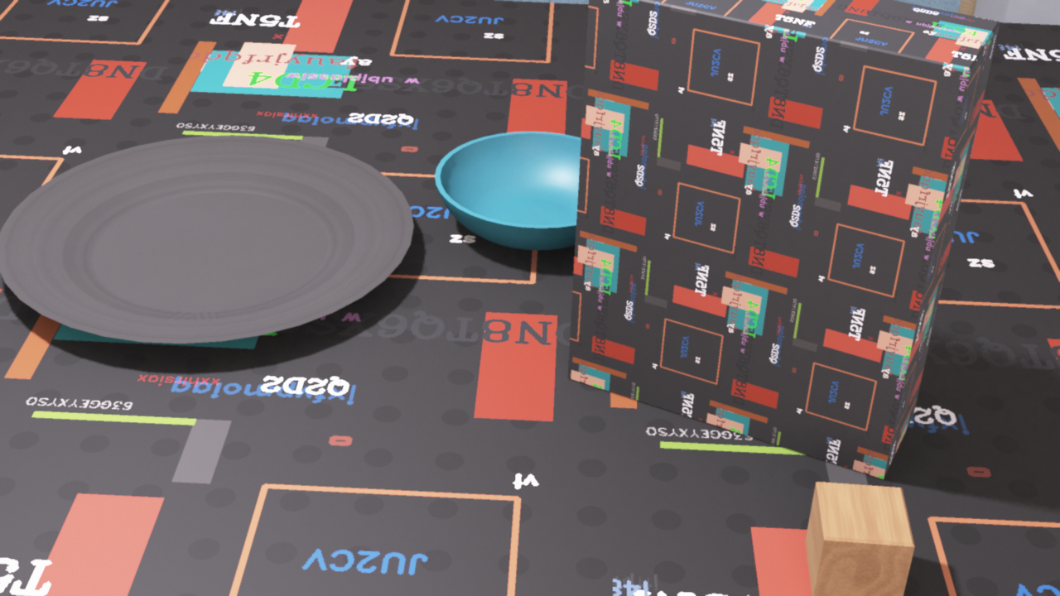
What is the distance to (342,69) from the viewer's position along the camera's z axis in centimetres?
103.1

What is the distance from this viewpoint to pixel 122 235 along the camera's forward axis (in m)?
0.824

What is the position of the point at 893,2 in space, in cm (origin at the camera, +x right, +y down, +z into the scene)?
(15.4, -12.5, 61.3)

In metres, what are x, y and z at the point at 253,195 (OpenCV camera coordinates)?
(-0.165, -0.061, 0.867)

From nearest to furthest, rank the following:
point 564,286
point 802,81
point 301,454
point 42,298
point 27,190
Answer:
point 802,81 < point 301,454 < point 42,298 < point 564,286 < point 27,190

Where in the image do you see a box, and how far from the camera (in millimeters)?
[772,210], 628 millimeters

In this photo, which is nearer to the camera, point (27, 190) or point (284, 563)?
point (284, 563)

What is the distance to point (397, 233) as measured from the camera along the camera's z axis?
2.661 feet

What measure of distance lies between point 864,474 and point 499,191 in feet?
0.998

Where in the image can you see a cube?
(858, 540)

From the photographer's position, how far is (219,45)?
1060mm

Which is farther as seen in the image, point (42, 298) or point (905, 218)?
point (42, 298)

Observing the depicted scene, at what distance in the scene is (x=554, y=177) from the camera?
884 millimetres

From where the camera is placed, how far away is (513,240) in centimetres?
80.1

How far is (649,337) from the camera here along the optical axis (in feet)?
2.270

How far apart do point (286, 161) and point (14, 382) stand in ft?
0.781

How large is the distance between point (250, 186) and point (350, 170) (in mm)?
61

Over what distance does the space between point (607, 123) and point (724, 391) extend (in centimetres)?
14.1

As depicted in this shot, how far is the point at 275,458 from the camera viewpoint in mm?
670
